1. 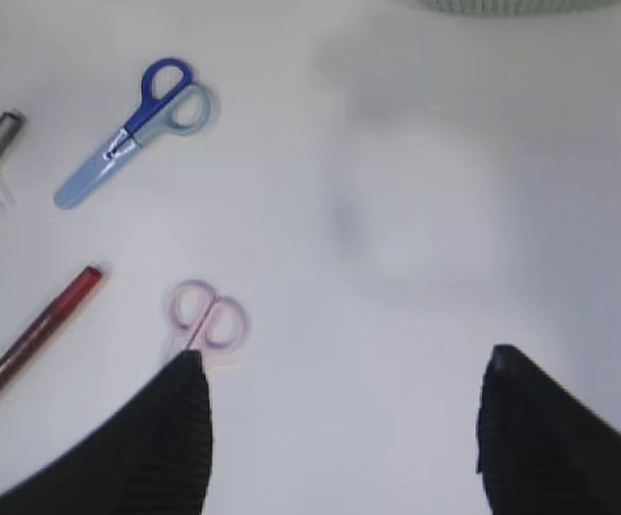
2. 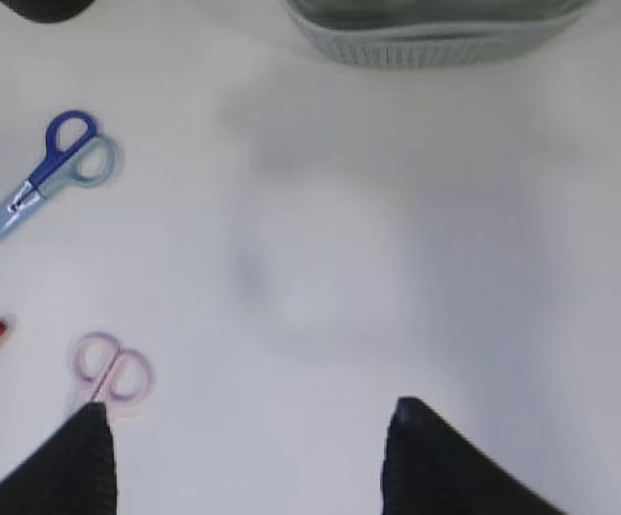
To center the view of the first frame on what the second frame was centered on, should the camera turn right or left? Right
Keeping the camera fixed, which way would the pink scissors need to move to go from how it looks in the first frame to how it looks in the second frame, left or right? Left
